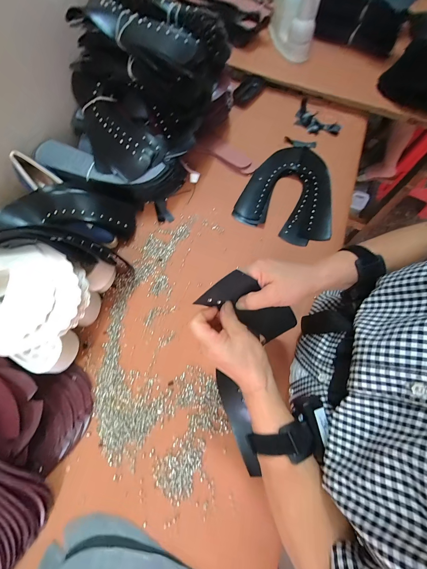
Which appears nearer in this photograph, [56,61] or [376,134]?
[56,61]

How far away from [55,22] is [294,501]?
851 millimetres

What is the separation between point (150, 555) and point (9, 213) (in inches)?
23.88

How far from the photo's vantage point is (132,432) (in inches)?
17.29

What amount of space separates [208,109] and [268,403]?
2.054 feet

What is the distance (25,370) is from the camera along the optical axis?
1.360 ft

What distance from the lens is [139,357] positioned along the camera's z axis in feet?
1.602

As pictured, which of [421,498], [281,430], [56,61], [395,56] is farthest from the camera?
[395,56]

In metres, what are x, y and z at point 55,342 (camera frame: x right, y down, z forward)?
(-0.262, 0.096, 0.425)

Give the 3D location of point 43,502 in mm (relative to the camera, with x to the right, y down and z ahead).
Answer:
(-256, 329, 386)

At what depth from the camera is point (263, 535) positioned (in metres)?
0.410

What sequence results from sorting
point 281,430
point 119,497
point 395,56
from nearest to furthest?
point 281,430
point 119,497
point 395,56

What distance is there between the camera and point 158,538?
391mm

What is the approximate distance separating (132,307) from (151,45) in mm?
475

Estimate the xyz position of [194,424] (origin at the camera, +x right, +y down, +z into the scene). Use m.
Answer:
(-0.033, 0.243, 0.445)

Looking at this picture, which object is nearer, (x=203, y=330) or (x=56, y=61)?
(x=203, y=330)

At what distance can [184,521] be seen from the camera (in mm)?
398

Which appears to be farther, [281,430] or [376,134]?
[376,134]

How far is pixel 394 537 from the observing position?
184mm

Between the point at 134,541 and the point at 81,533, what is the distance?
8.1 cm

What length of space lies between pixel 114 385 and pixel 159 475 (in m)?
0.164

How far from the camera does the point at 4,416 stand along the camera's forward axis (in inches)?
15.46

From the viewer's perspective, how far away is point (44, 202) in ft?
1.691
